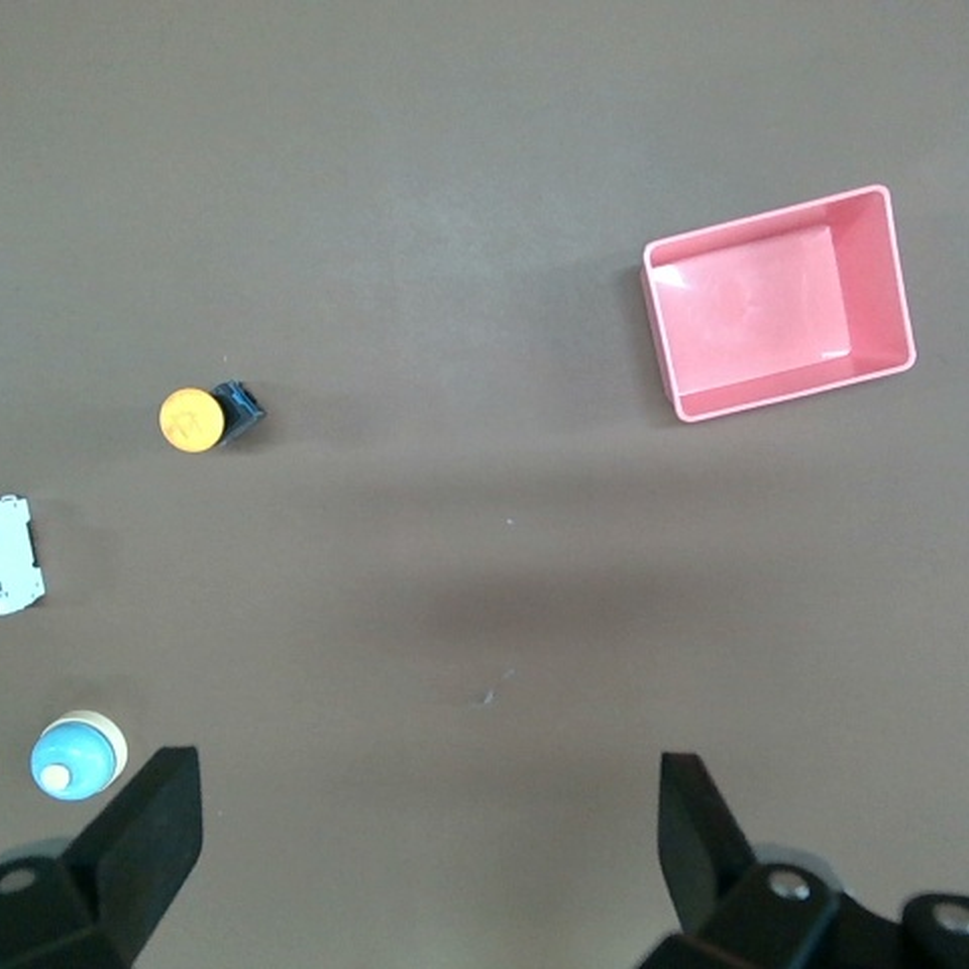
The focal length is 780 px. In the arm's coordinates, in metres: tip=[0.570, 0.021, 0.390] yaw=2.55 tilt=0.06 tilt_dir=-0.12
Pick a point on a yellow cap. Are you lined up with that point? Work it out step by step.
Yellow cap: at (190, 412)
Going straight down, the gripper lands at: (496, 493)
Gap right in the picture ≈ -0.183 m
Gap up in the picture ≈ 0.063 m
Picture right, in the arm's axes = (cos(yaw), sin(yaw)) = (cos(2.55), sin(2.55)) = (-0.830, 0.558)
Picture up, in the arm's axes = (-sin(yaw), cos(yaw)) = (-0.558, -0.830)
Move = gap right × picture right + gap up × picture up = -0.183 × (-0.830, 0.558) + 0.063 × (-0.558, -0.830) = (0.117, -0.154) m
New position = tip + move = (0.570, 0.021) + (0.117, -0.154) = (0.687, -0.133) m
Length of the move = √(0.117² + (-0.154)²) = 0.193 m
Lined up (within 0.02 m)? 0.193 ≥ 0.02, so no
